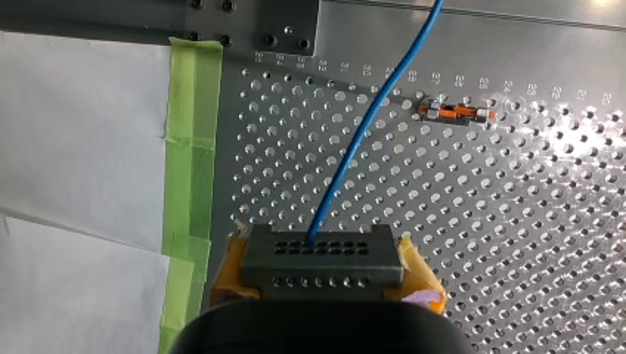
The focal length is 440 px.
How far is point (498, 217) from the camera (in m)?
0.403
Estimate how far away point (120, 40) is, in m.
0.431
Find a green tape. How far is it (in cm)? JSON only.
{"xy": [197, 55], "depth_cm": 41.6}
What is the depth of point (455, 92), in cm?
38.8
